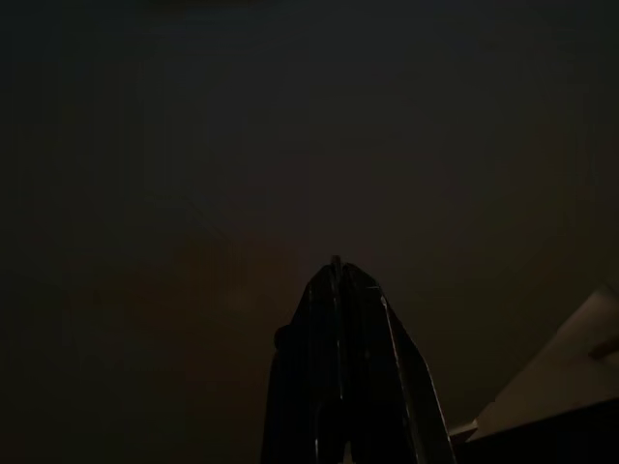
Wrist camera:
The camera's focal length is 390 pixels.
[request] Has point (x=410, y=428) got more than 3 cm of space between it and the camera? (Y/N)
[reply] Y
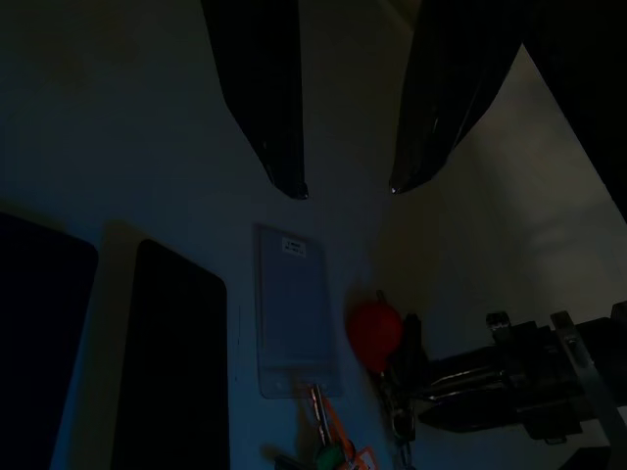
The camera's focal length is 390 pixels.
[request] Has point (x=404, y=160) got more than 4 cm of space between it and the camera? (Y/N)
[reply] Y
